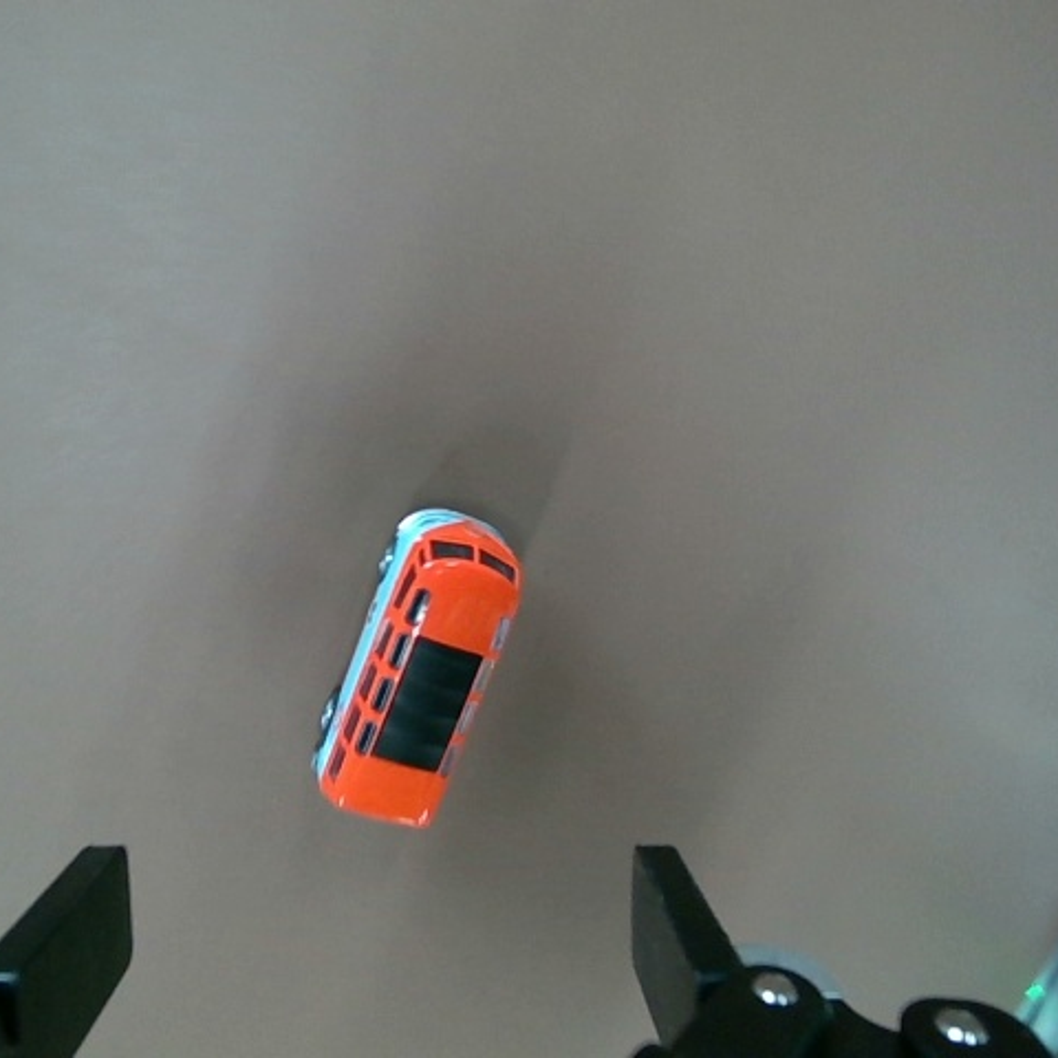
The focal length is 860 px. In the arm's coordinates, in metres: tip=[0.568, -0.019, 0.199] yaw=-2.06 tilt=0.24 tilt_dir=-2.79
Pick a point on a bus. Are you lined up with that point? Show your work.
Bus: at (424, 699)
Going straight down, the gripper lands at: (326, 572)
Offset right in the image ≈ 0.032 m
Offset up in the image ≈ -0.037 m
Image right, in the arm's axes = (cos(yaw), sin(yaw)) = (cos(-2.06), sin(-2.06)) = (-0.470, -0.883)
Image up, in the arm's axes = (-sin(yaw), cos(yaw)) = (0.883, -0.470)
Move = offset right × image right + offset up × image up = 0.032 × (-0.470, -0.883) + (-0.037) × (0.883, -0.470) = (-0.048, -0.011) m
New position = tip + move = (0.568, -0.019) + (-0.048, -0.011) = (0.520, -0.030) m
Length of the move = √((-0.048)² + (-0.011)²) = 0.049 m
Lined up (within 0.02 m)? 0.049 ≥ 0.02, so no
